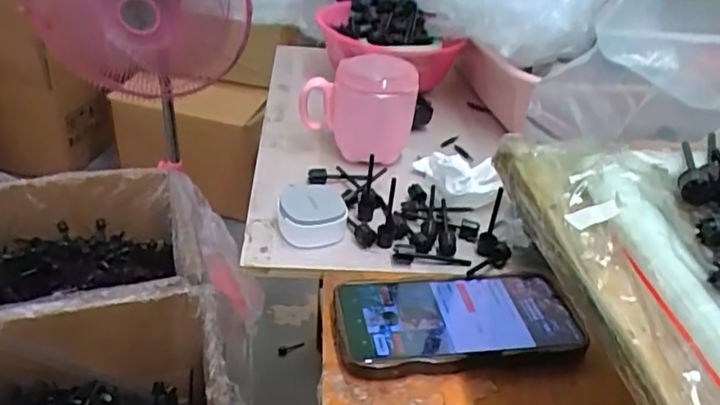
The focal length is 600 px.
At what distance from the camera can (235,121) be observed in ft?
4.857

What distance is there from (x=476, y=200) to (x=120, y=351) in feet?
1.792

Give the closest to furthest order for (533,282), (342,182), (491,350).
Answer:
(491,350) < (533,282) < (342,182)

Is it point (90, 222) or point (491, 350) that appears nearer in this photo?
point (491, 350)

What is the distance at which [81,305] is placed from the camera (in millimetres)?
759

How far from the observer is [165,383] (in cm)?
84.4

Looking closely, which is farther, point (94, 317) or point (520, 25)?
point (94, 317)

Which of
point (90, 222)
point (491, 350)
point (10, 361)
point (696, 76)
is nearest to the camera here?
point (696, 76)

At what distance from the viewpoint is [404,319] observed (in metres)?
0.402

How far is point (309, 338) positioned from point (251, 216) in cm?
87.8

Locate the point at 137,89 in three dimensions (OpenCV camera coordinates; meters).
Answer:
(-0.381, -0.194, 1.020)

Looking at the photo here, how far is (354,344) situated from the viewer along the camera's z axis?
1.263 ft

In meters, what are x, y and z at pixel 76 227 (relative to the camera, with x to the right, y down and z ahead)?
(-0.494, 0.044, 1.039)

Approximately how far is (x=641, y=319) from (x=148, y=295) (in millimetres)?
680

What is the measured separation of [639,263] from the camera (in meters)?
0.259

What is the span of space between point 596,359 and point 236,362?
57.5cm

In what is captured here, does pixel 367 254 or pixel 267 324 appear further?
pixel 267 324

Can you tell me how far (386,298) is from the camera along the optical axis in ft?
1.377

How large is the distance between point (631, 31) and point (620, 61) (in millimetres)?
20

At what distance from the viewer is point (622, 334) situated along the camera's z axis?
0.776ft

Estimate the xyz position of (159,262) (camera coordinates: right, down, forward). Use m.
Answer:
(-0.355, 0.107, 1.056)

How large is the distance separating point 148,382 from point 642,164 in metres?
0.737

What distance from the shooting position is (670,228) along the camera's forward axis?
275 mm
